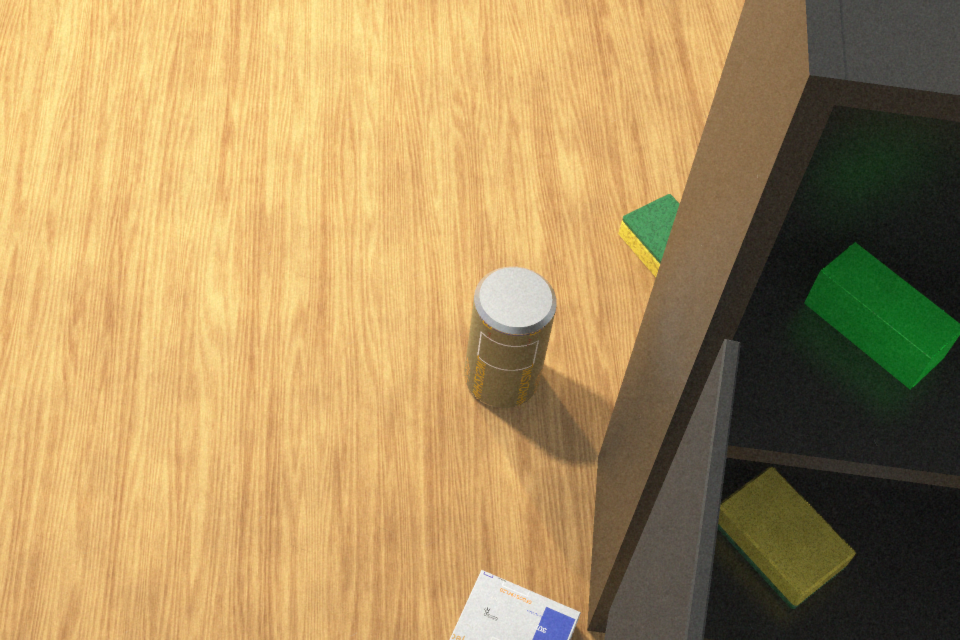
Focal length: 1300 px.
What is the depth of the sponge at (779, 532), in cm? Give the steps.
True size ~ 9.6 cm
Opposite edges: (739, 489), (825, 583)
Size in the image = sqrt((825 - 739)**2 + (583 - 489)**2) = 127 px
Depth = focal length * true size / size in the image = 1300 * 9.6 / 127 = 98.3 cm
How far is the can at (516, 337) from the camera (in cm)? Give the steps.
True size ~ 6.4 cm
Opposite edges: (469, 331), (548, 342)
Size in the image = sqrt((548 - 469)**2 + (342 - 331)**2) = 80 px
Depth = focal length * true size / size in the image = 1300 * 6.4 / 80 = 104.0 cm
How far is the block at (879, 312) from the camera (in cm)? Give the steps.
True size ~ 8.6 cm
Opposite edges: (824, 268), (939, 360)
Size in the image = sqrt((939 - 824)**2 + (360 - 268)**2) = 147 px
Depth = focal length * true size / size in the image = 1300 * 8.6 / 147 = 76.1 cm
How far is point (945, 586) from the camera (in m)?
1.038
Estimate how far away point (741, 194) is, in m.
0.620
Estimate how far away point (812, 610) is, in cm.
101.7
